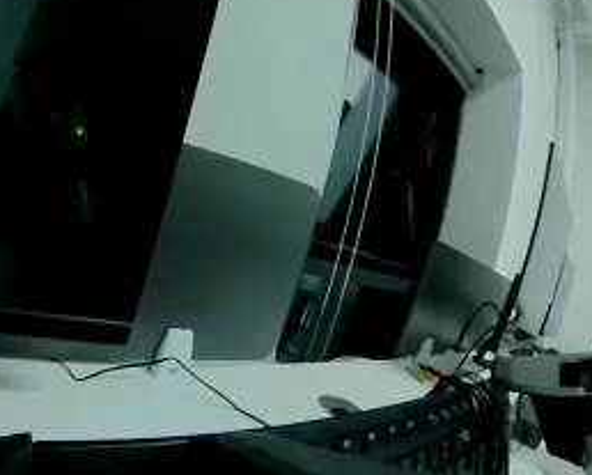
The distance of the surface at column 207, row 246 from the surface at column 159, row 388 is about 16.3 cm.
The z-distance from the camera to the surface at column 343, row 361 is 64.4 cm.
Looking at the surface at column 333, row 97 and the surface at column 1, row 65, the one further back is the surface at column 333, row 97.
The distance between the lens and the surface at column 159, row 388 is 32.9 cm.
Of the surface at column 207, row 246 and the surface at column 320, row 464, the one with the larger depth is the surface at column 207, row 246.
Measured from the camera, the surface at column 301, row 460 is 7.3 cm away.
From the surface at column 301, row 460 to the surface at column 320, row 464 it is 0.5 cm.
